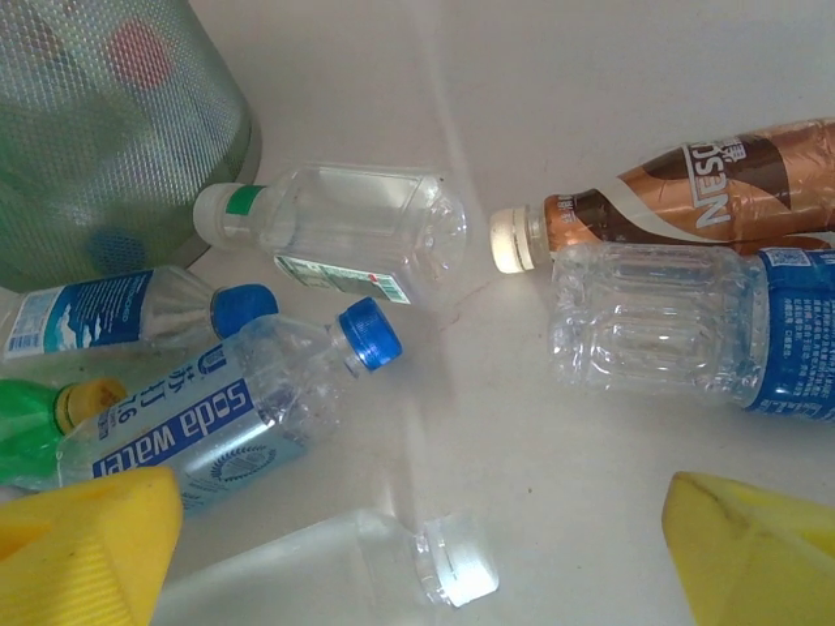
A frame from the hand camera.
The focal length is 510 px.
If we want the white bottle at (355, 567) and the green bottle at (39, 414) less likely to touch, which way should the white bottle at (355, 567) be nudged sideways in the picture, right or left?

right

Measuring horizontal pixel position from the image's left edge, is the white bottle at (355, 567) nearer to that edge than the green bottle at (39, 414)?

no

Which side of the white cap at (509, 224) is the brown bottle at (752, 192) not on, right or left?

left

In a mirror-image copy of this photo, is the brown bottle at (752, 192) to the right or left of the white cap at (509, 224)?

left

Sweeping your gaze down the frame from its upper edge, which would you notice first, the white cap at (509, 224) or the green bottle at (39, 414)?

the white cap

